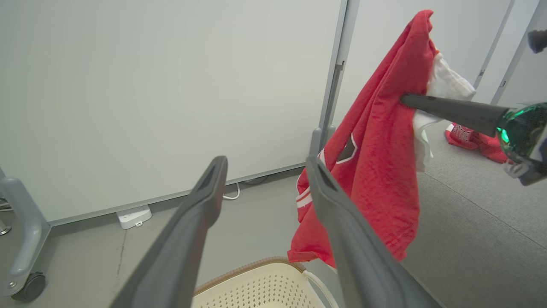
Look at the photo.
Give me the depth of the spot at pixel (379, 156). (Unit: cm) -> 22
Give me the depth of the spot at pixel (59, 167). (Unit: cm) -> 52
Give me the depth of the spot at pixel (145, 29). (Unit: cm) -> 48
Give me the depth of the spot at pixel (97, 13). (Unit: cm) -> 42
Give me the depth of the spot at pixel (368, 166). (Unit: cm) -> 23
Give me the depth of the spot at pixel (161, 88). (Unit: cm) -> 55
